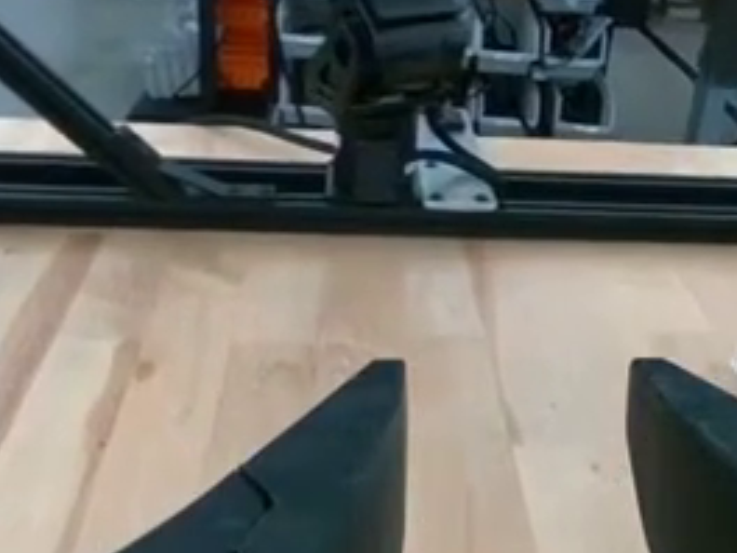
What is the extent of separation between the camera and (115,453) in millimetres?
416

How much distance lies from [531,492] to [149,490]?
0.167m

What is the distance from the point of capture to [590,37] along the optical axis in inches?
84.54

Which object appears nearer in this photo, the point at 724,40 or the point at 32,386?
the point at 724,40

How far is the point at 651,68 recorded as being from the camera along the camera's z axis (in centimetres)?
332.2

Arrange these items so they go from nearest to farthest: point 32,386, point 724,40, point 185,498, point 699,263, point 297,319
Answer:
1. point 724,40
2. point 185,498
3. point 32,386
4. point 297,319
5. point 699,263

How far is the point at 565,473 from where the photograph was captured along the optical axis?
1.354 feet

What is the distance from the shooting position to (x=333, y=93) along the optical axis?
567 millimetres

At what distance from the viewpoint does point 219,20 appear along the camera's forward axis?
256.4cm

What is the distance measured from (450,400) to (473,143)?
28.3cm

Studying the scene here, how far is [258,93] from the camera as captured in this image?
265.8cm

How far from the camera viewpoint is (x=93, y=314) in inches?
20.21

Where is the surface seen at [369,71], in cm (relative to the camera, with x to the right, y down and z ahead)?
(0.2, -12.3, 53.8)

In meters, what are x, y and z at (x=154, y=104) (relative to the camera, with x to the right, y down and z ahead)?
(-0.630, -0.512, 2.701)

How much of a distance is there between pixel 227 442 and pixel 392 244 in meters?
0.214

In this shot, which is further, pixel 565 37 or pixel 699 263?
pixel 565 37

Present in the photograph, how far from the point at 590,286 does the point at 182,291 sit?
249mm

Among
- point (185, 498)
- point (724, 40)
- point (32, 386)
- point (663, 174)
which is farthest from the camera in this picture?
point (663, 174)

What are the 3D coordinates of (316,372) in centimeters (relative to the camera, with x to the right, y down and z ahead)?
(-2.6, 5.0, 47.4)

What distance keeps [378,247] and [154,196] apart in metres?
0.149

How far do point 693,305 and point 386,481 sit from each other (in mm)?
502

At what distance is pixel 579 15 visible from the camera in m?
2.143

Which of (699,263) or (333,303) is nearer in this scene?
(333,303)
